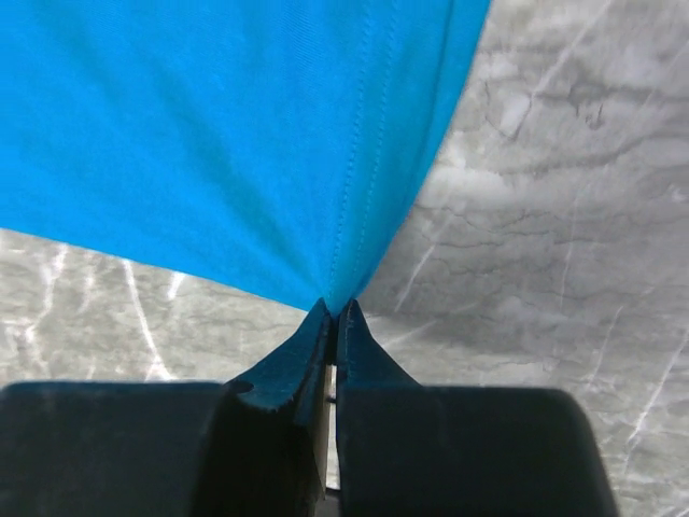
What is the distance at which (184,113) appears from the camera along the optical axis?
13.4cm

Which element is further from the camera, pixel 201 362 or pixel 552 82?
pixel 201 362

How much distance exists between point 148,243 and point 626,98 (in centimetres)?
16.4

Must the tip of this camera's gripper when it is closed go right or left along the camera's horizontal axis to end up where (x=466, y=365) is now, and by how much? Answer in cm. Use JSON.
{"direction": "right", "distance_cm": 4.9}

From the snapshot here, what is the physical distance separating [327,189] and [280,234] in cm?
2.5

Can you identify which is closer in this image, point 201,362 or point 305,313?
point 305,313

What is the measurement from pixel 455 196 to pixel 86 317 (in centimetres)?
17.2

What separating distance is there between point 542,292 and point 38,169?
0.19m

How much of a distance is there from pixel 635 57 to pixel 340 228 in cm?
9.3

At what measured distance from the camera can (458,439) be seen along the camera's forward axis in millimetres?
31

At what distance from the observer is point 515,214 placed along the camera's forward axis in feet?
0.43

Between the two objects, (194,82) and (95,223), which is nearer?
(194,82)

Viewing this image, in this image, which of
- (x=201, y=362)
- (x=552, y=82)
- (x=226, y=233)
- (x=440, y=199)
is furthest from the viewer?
(x=201, y=362)

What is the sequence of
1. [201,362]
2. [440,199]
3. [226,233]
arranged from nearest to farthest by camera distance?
[440,199] → [226,233] → [201,362]

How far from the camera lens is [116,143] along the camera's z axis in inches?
5.68

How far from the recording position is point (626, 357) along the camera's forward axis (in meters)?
0.15

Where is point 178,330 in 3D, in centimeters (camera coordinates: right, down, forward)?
(-7.6, 3.2, 18.4)

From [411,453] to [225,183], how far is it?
128 mm

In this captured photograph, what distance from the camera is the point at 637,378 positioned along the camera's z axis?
149 millimetres

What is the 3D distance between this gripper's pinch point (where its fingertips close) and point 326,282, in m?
0.01

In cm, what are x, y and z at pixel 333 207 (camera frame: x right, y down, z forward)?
(-0.6, -1.6, 13.9)

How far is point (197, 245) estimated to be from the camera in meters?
0.16

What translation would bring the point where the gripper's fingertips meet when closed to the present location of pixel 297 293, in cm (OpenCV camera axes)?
(-1.6, -0.5, 1.1)

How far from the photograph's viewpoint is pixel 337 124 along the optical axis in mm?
126

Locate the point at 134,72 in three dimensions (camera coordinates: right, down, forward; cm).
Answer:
(-6.8, -5.7, 13.0)

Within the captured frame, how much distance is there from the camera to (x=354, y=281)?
14.9cm

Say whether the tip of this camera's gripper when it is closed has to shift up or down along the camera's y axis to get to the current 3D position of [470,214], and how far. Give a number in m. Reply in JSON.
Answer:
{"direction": "up", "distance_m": 0.031}
